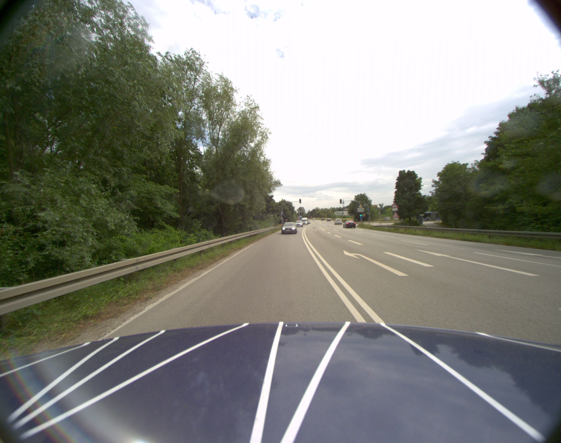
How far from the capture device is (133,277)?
4461 millimetres

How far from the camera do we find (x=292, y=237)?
20.2m

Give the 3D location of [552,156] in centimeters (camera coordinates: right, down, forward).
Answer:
(1440, -358, 1046)

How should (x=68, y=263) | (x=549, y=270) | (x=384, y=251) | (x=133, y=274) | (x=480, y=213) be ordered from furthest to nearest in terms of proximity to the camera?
1. (x=480, y=213)
2. (x=384, y=251)
3. (x=549, y=270)
4. (x=68, y=263)
5. (x=133, y=274)

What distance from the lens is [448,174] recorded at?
109ft

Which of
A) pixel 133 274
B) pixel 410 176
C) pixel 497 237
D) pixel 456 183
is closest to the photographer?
pixel 133 274

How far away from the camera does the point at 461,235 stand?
50.0ft

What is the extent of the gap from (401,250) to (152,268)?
37.0 feet

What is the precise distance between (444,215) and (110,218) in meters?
52.4

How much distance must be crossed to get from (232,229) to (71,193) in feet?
43.2

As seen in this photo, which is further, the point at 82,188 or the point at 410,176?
the point at 410,176

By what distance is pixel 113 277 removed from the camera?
3.95 meters

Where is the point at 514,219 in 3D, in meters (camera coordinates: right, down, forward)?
(24.52, -0.46, 20.71)

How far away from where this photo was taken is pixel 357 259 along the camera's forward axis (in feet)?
27.3

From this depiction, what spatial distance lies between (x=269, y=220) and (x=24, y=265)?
37676 millimetres

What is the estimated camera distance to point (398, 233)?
22556 mm

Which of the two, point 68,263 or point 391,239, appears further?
point 391,239

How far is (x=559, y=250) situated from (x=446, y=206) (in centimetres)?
2525

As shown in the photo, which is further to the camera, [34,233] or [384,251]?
[384,251]

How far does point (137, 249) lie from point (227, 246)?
4.65m

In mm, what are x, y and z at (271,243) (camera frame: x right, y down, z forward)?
(-770, 1515, 14925)

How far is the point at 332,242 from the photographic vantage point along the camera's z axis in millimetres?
14705

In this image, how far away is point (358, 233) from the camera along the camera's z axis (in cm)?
2403
